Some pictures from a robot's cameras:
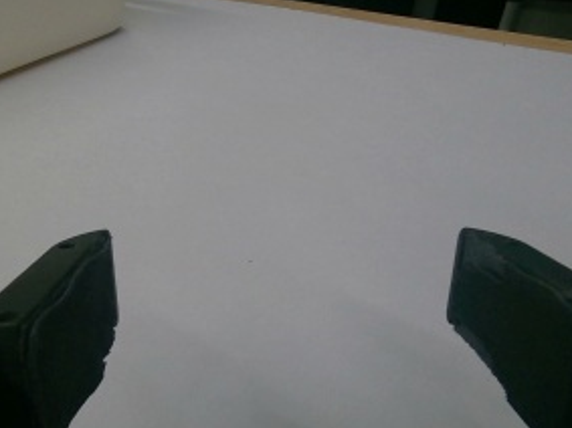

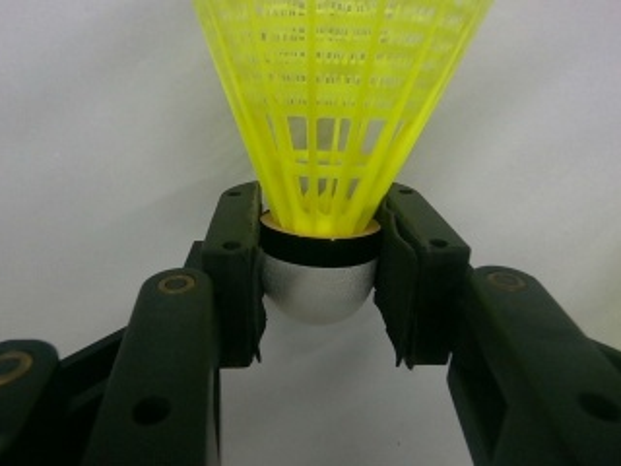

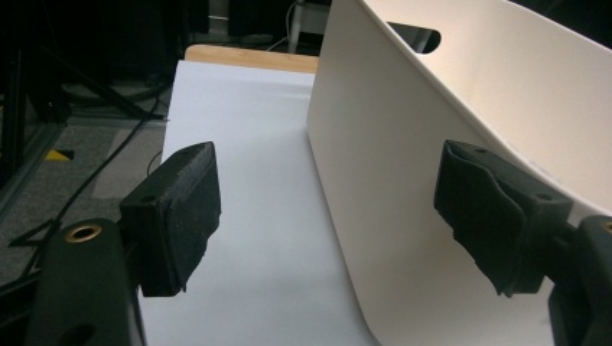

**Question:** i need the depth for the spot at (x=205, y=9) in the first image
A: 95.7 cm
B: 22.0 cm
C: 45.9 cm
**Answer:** C: 45.9 cm

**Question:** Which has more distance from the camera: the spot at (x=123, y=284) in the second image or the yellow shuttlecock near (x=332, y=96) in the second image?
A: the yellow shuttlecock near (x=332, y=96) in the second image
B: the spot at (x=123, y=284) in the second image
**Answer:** B: the spot at (x=123, y=284) in the second image

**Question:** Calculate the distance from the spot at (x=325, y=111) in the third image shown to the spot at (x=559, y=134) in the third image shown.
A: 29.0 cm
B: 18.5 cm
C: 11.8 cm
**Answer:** B: 18.5 cm

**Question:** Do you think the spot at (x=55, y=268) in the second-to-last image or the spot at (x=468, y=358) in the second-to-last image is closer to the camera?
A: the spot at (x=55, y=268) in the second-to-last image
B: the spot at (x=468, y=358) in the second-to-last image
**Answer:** B: the spot at (x=468, y=358) in the second-to-last image

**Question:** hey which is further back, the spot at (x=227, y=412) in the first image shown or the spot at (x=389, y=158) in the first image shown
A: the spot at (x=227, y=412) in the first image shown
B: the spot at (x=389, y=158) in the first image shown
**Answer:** B: the spot at (x=389, y=158) in the first image shown

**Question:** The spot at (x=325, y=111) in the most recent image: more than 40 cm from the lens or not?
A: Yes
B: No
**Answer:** B: No

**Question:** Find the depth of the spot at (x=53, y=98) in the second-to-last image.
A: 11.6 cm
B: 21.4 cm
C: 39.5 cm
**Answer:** A: 11.6 cm

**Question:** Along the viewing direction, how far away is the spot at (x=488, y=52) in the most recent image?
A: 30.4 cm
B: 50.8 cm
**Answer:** A: 30.4 cm

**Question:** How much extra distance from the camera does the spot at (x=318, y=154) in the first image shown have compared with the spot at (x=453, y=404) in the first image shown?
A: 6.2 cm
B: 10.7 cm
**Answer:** B: 10.7 cm

